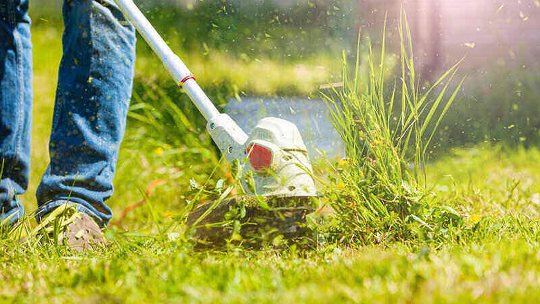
What's farther from the viewpoint: point (x=243, y=32) or the jeans hem at pixel (x=68, y=203)?
1. the jeans hem at pixel (x=68, y=203)
2. point (x=243, y=32)
Answer: 2.
What depth does the camera see the trimmer motor housing at?
1. 0.72m
2. 3.17m
3. 1.51m
Answer: 3.
The worn shoe at pixel (x=71, y=228) — depth?
1. 1.62m
2. 1.08m
Answer: 1.
